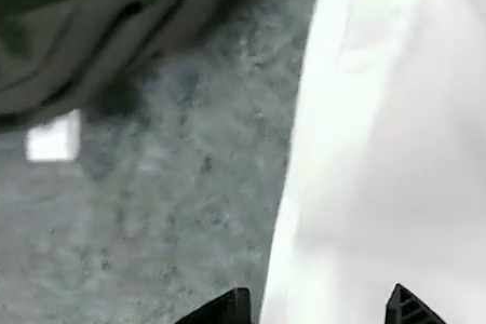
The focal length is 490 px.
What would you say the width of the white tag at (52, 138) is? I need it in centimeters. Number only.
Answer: 1.1
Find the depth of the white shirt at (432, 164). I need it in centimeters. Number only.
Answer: 15.2
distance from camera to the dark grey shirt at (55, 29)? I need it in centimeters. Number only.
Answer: 10.7
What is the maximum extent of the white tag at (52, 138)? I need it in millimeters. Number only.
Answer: 15
